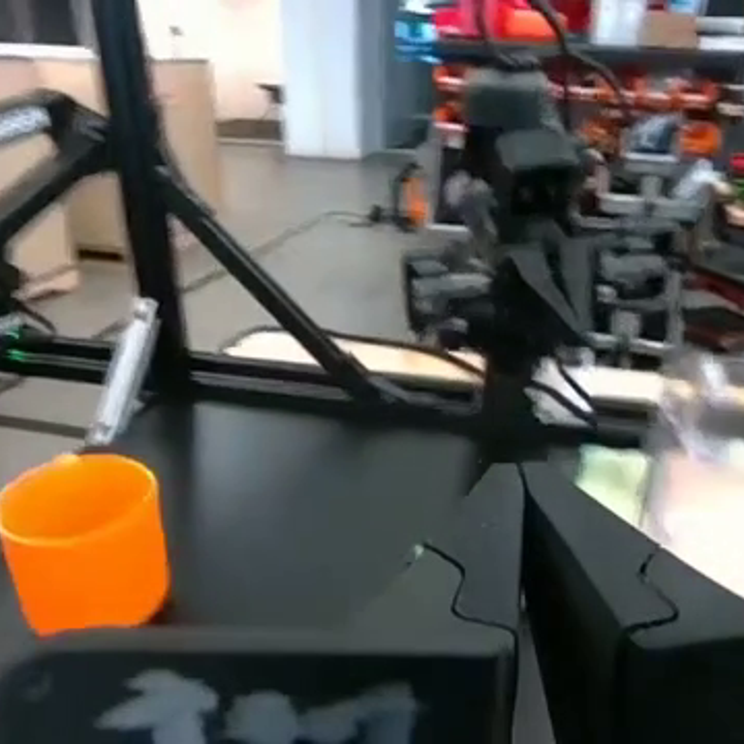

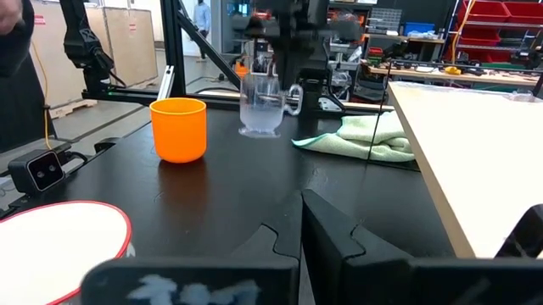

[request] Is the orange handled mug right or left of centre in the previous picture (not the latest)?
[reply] Left.
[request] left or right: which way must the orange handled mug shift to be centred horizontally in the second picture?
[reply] Right.
